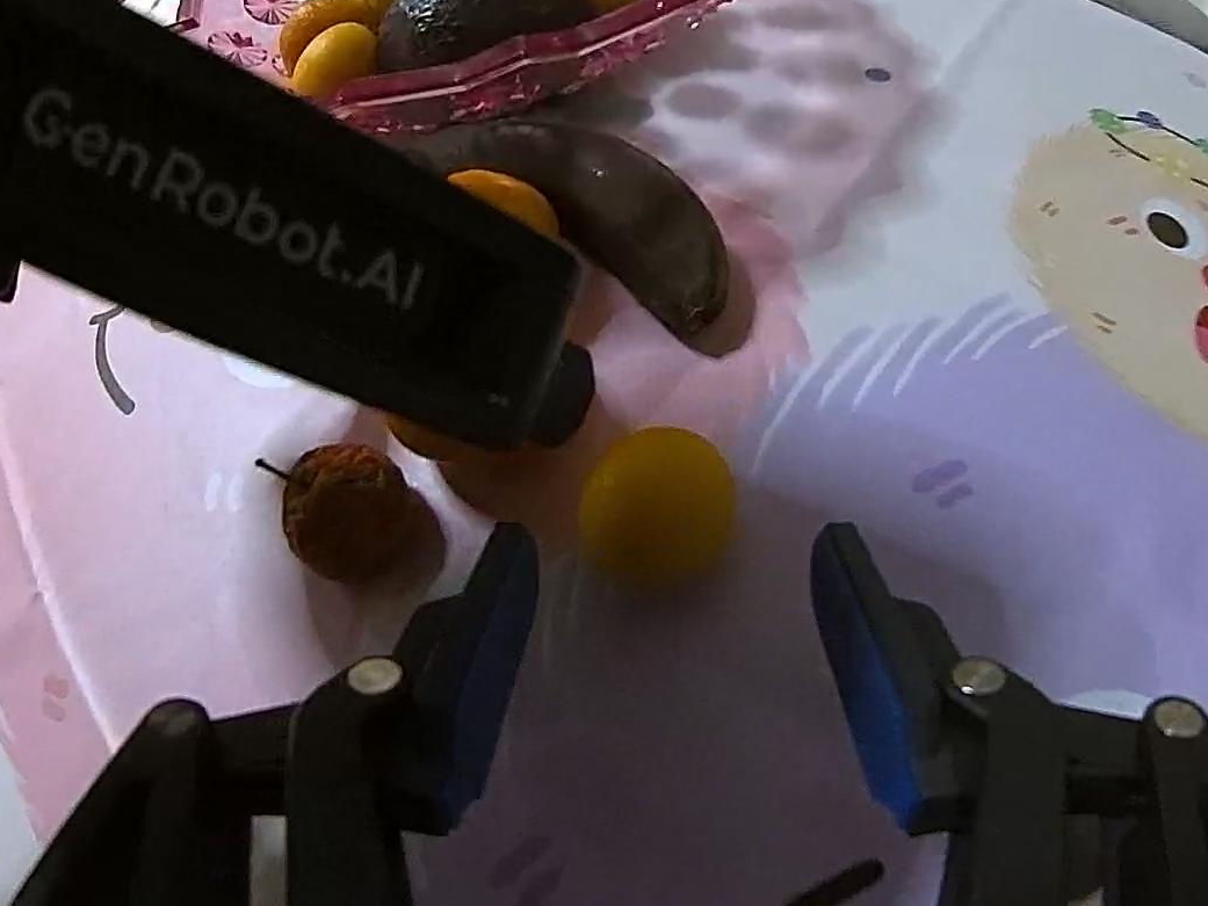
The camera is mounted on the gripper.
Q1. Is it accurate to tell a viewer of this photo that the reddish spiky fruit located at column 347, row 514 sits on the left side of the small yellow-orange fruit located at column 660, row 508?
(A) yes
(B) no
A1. A

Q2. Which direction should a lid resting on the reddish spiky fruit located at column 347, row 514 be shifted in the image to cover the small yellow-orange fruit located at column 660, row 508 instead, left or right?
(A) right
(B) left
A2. A

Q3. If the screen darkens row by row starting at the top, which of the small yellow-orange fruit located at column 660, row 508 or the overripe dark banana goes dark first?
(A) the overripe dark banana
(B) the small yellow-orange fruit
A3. A

